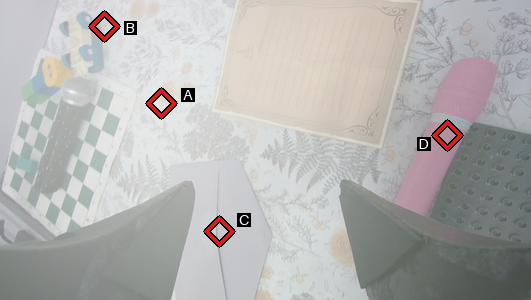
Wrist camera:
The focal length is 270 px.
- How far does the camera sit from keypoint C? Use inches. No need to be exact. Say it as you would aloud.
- sixteen inches
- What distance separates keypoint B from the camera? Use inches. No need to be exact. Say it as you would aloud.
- twenty-one inches
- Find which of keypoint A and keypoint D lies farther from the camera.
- keypoint A
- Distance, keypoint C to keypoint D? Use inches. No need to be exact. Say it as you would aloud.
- twelve inches
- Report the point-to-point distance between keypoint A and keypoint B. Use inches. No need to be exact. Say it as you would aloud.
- nine inches
